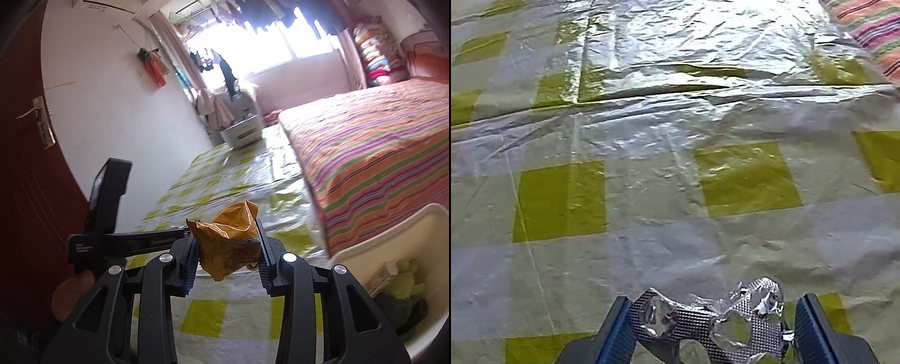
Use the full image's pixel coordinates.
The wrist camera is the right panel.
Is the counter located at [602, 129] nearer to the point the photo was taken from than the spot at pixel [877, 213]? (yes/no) No.
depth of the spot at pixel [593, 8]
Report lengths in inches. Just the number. 15.7
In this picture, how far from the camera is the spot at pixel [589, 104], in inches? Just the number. 11.1
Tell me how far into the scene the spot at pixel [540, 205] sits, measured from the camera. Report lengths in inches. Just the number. 8.7
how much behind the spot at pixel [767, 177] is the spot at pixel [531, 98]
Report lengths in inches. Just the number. 2.3
